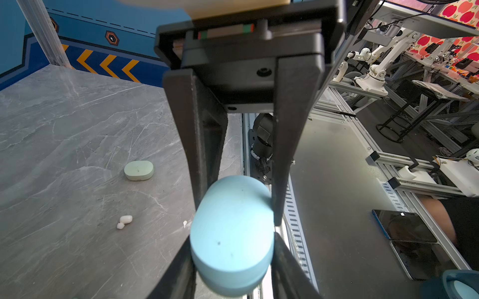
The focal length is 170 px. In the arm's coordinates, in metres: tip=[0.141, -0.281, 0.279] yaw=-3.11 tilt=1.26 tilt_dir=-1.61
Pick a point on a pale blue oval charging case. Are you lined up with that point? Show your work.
Pale blue oval charging case: at (232, 234)
Spot straight below the gripper: (234, 241)
Gap right in the image ≈ -0.005 m
Gap up in the image ≈ -0.004 m
Image right, in the arm's axes = (cos(yaw), sin(yaw)) = (cos(-3.11), sin(-3.11)) = (-1.000, -0.032)
Image up, in the arm's axes = (-sin(yaw), cos(yaw)) = (0.032, -1.000)
Move = gap right · image right + gap up · image up = -0.005 · (-1.000, -0.032) + (-0.004) · (0.032, -1.000) = (0.005, 0.004) m
Goal = tip + move = (0.141, -0.281) + (0.005, 0.004) = (0.146, -0.277) m
Distance to move = √(0.005² + 0.004²) = 0.006 m
Lined up (within 0.02 m)? 0.006 < 0.02, so yes
